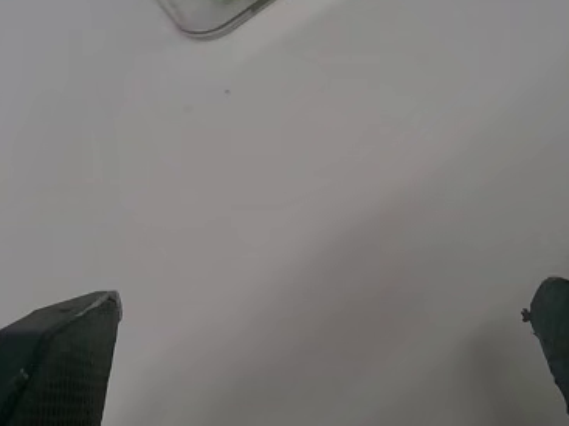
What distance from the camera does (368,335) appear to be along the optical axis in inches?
5.21

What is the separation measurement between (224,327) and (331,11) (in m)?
0.097

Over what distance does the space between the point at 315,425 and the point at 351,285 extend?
0.033 m

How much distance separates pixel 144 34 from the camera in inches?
7.71

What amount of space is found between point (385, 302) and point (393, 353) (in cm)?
1.2

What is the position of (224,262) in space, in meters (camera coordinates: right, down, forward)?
(-0.015, 0.013, 0.153)

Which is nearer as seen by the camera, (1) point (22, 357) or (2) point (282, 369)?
(1) point (22, 357)

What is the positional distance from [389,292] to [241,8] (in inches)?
4.02

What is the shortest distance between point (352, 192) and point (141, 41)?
3.52 inches

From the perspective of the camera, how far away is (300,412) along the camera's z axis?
0.126 metres

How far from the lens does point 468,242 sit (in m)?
0.137

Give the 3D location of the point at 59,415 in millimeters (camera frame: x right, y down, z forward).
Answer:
(-27, 24, 71)

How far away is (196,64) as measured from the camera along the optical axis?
0.611 feet

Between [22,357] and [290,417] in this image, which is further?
[290,417]

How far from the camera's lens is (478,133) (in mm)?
150

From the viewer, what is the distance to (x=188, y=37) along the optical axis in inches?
7.50

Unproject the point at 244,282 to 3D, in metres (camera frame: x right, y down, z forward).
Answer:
(-0.010, 0.017, 0.148)

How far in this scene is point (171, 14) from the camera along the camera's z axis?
0.192 m

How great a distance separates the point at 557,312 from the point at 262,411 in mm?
63

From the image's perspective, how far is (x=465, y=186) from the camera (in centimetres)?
14.4
